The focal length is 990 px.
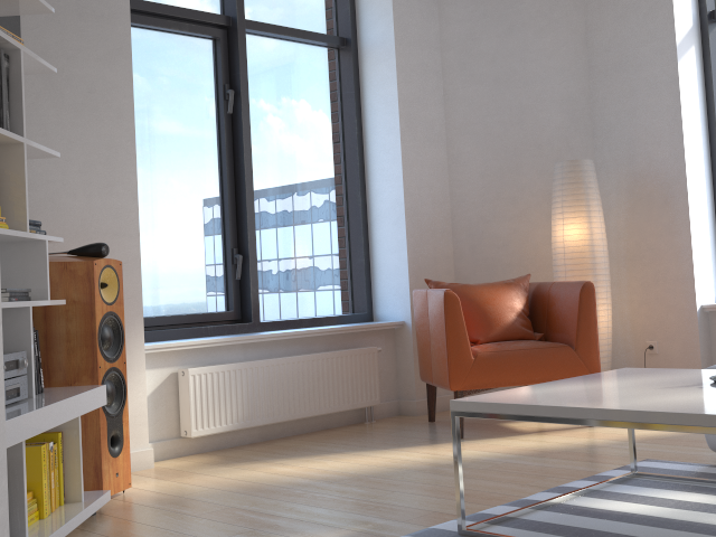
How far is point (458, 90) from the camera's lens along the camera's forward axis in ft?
21.9

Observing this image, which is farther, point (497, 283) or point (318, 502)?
point (497, 283)

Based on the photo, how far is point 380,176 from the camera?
6.48m

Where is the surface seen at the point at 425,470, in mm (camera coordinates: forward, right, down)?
(4466, 302, 899)

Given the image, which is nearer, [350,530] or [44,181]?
[350,530]

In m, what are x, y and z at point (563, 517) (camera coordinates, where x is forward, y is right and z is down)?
(3.40, 0.70, 0.84)

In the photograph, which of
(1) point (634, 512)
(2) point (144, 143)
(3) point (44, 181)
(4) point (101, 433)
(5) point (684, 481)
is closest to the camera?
(1) point (634, 512)

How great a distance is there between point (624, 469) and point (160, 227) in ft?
9.39

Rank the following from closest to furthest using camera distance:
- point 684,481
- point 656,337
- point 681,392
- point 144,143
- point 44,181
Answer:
point 681,392 < point 684,481 < point 44,181 < point 144,143 < point 656,337

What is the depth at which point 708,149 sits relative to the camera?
640cm

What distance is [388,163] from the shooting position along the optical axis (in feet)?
21.1

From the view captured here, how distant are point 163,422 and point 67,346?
3.85 ft

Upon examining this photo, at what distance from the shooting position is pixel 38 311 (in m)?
4.19

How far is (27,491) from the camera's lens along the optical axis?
3544 mm

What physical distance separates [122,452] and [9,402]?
0.97 metres

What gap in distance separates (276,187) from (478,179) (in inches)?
54.8

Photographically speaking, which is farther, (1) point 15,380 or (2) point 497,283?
(2) point 497,283

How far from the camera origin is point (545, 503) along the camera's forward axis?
357cm

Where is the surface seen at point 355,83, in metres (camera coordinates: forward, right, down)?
(6.57, -0.02, -1.24)

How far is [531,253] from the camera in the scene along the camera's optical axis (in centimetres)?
664

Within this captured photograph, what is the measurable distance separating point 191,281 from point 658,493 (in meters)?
3.02

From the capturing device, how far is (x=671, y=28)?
244 inches

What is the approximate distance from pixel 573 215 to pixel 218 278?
2.21 metres
